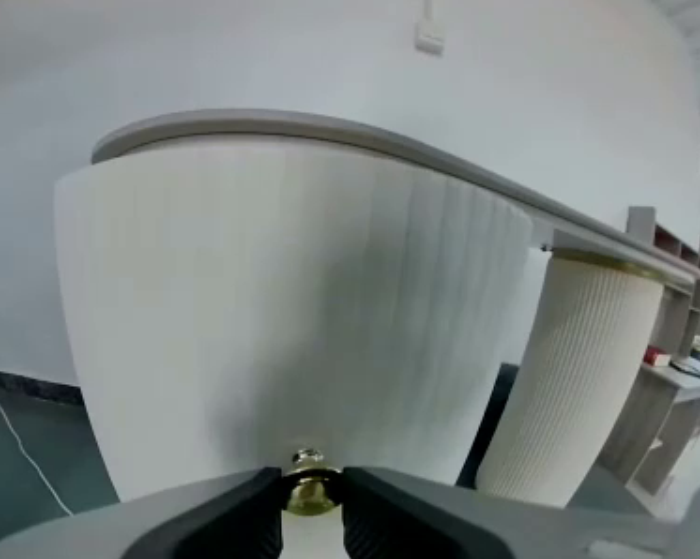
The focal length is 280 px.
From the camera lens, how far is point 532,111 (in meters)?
0.858

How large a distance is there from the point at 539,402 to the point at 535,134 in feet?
2.805

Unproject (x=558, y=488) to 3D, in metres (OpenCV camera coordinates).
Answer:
(0.555, 0.498, 0.521)

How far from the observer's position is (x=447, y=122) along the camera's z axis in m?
0.819

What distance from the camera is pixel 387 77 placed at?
775 millimetres

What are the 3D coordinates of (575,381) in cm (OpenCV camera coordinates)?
(50.3, 20.1, 51.8)

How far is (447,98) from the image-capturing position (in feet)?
2.656

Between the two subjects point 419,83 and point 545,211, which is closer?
point 545,211

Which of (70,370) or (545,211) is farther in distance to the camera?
(70,370)

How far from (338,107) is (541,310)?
74.3 cm

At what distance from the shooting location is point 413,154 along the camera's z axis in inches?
8.90

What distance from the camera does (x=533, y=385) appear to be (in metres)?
0.589

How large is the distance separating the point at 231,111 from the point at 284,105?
26.79 inches

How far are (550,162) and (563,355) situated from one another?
70.7 cm

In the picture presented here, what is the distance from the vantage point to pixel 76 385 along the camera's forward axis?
729 mm

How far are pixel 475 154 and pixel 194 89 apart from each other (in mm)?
843

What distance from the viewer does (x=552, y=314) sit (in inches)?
22.93

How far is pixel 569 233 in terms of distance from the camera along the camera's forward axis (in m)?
0.358

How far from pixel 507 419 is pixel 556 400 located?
0.149 m

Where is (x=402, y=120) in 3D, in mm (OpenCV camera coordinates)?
(156, -462, 797)
